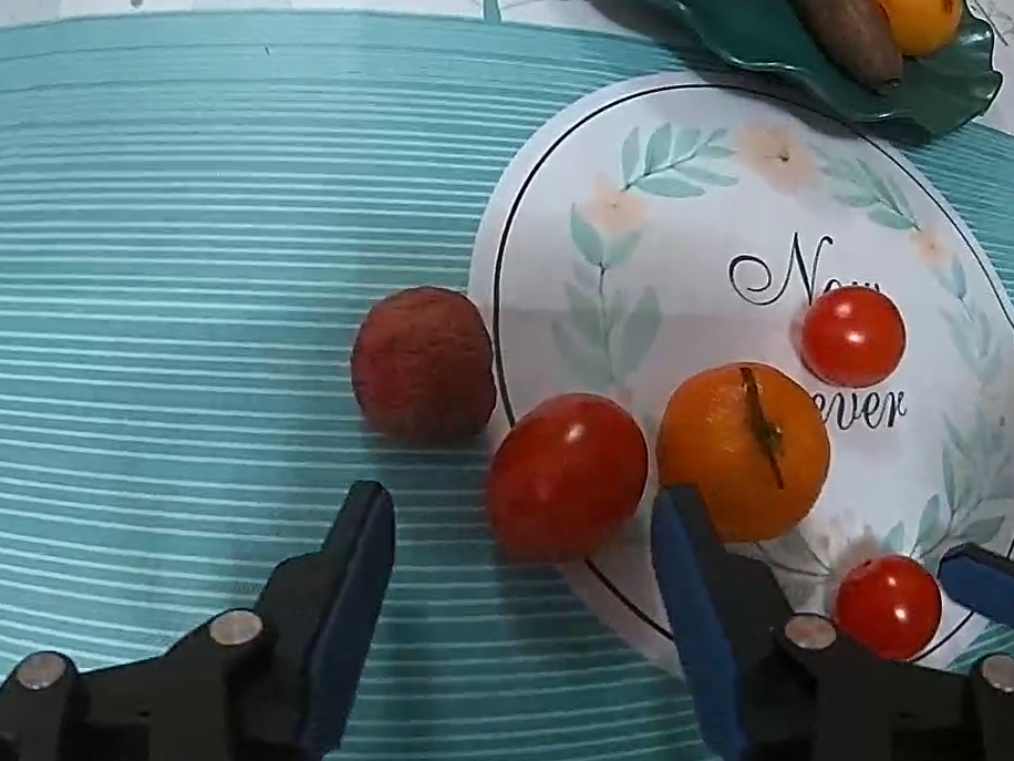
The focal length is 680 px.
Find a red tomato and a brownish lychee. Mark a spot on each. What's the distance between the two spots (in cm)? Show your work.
Red tomato: at (568, 473), depth ≈ 12.4 cm
Brownish lychee: at (421, 364), depth ≈ 12.8 cm
Offset in the image plane ≈ 3.4 cm
Depth offset = 12.8 - 12.4 = 0.4 cm
Straight-line distance = √(offset in the image plane² + depth offset²) = √(3.4² + 0.4²) = 3.4 cm
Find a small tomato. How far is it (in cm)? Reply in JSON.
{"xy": [852, 335], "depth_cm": 15.8}
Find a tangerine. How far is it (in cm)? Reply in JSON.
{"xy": [742, 452], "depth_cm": 12.6}
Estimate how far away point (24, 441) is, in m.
0.13
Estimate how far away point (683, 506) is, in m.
0.11
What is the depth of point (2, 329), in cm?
13.7
